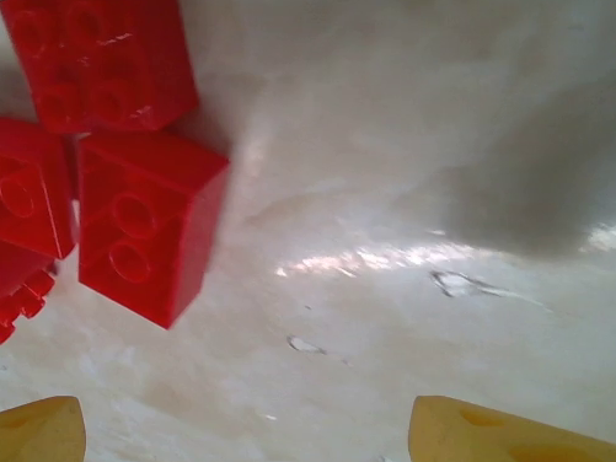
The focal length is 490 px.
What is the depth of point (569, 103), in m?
0.089
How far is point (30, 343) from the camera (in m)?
0.226
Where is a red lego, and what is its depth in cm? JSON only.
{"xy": [100, 44], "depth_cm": 10.0}
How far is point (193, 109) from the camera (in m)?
0.123
